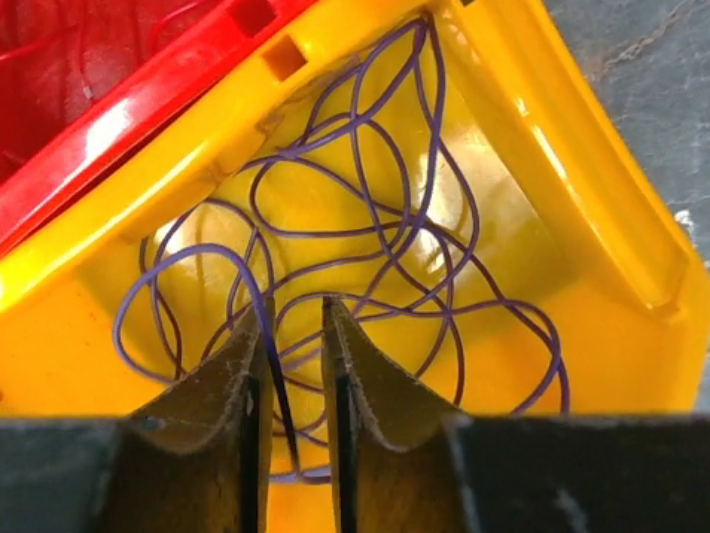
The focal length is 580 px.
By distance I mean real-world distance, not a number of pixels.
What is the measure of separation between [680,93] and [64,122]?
19.4 centimetres

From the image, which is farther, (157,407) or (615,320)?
(615,320)

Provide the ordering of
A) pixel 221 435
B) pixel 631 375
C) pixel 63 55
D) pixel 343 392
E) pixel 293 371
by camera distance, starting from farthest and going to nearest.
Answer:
pixel 293 371 > pixel 63 55 > pixel 631 375 > pixel 343 392 > pixel 221 435

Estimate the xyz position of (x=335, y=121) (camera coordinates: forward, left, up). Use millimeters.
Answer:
(181, 6, 45)

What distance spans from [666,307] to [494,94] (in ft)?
0.225

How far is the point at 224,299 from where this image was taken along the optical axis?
0.661 ft

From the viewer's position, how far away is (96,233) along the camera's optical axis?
0.118 metres

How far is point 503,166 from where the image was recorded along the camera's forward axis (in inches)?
7.28

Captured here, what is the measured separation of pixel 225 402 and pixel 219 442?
19 mm

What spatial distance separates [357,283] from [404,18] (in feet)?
0.319

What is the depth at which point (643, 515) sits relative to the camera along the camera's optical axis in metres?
0.033

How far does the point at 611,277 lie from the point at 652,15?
0.080 m

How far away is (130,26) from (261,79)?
0.095 meters

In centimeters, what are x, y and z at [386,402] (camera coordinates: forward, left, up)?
(8.4, -0.4, -1.9)

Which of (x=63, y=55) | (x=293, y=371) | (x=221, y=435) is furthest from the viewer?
(x=293, y=371)

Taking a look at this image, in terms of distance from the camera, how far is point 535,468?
3.4 cm

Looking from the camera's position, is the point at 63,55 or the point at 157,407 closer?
the point at 157,407

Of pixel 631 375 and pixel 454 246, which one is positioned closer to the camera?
pixel 631 375

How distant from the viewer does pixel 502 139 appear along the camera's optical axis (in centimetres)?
16.5

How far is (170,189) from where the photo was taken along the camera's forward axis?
11.5 cm

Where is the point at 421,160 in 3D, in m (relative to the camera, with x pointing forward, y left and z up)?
(0.184, -0.021, 0.034)

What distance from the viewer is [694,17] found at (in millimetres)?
174

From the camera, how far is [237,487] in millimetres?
76
